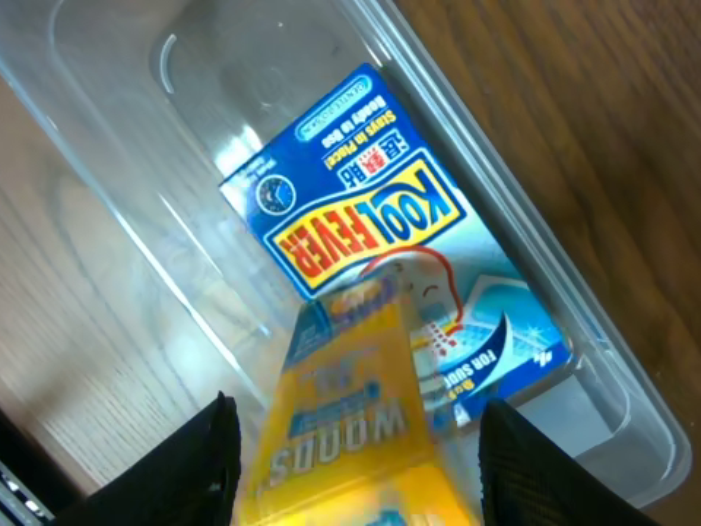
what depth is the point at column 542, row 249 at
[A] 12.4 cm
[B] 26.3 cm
B
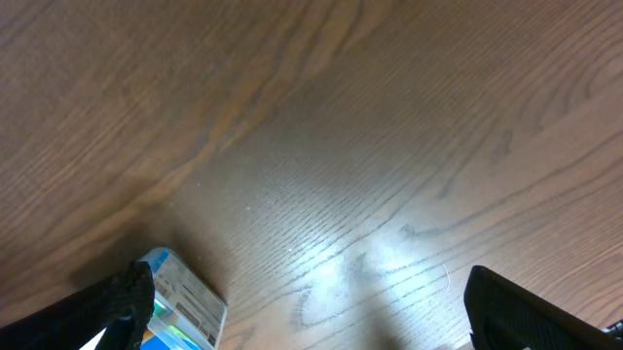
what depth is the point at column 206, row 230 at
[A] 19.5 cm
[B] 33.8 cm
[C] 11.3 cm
B
